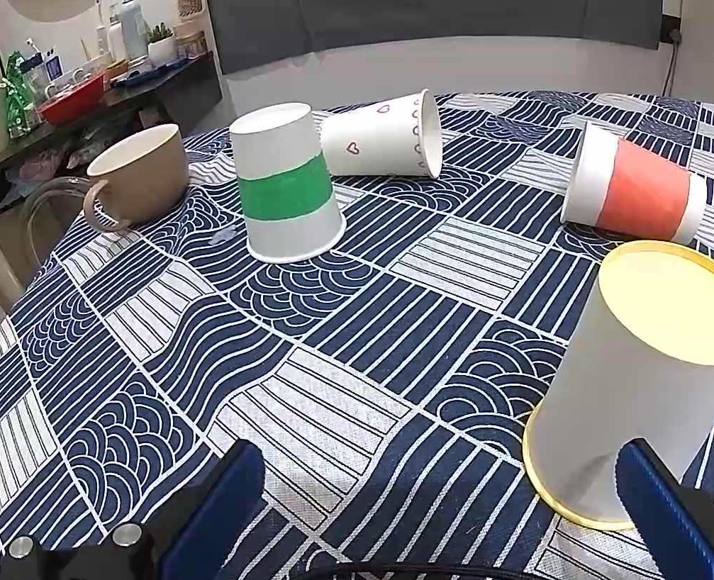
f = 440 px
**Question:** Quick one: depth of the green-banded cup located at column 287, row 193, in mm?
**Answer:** approximately 264mm

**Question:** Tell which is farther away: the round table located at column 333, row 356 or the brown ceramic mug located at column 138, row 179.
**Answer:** the brown ceramic mug

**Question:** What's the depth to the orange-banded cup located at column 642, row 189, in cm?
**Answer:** approximately 22.1cm

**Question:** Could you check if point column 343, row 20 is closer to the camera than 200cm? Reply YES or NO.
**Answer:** YES

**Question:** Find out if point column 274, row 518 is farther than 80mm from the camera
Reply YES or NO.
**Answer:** YES

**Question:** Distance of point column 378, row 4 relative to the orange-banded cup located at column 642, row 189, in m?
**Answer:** approximately 0.895m

